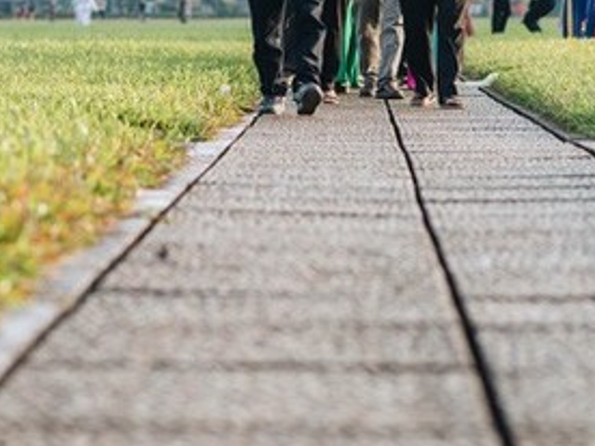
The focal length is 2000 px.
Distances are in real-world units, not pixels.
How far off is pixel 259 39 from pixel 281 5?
0.85ft

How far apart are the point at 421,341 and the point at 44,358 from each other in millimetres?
715

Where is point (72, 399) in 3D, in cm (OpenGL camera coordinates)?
(-37, -29, -327)

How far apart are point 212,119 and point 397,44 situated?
338cm

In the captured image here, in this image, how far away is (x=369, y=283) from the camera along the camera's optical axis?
4.55 meters

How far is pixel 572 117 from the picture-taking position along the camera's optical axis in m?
10.1

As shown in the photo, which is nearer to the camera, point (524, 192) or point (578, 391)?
point (578, 391)

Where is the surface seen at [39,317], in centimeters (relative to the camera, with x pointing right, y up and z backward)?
(-51, -19, -396)

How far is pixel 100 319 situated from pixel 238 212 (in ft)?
6.53

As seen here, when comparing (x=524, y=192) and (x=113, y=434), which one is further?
(x=524, y=192)

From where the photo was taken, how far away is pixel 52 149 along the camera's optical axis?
6.30m

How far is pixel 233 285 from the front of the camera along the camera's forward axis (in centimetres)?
451

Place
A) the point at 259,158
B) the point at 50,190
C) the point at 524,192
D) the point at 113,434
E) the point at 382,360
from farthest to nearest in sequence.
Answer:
1. the point at 259,158
2. the point at 524,192
3. the point at 50,190
4. the point at 382,360
5. the point at 113,434

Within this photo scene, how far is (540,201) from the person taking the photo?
251 inches

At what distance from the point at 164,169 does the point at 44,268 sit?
2608 millimetres

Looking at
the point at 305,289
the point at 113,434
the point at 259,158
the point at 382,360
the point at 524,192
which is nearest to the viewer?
the point at 113,434

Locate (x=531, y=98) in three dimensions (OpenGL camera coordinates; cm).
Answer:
(143, 76, -1216)

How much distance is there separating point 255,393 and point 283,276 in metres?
1.31

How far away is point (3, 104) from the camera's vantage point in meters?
9.04

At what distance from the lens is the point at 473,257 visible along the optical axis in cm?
498

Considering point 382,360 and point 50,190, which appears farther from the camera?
point 50,190

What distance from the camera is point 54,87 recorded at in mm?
11295

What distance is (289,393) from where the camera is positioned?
3.33 meters
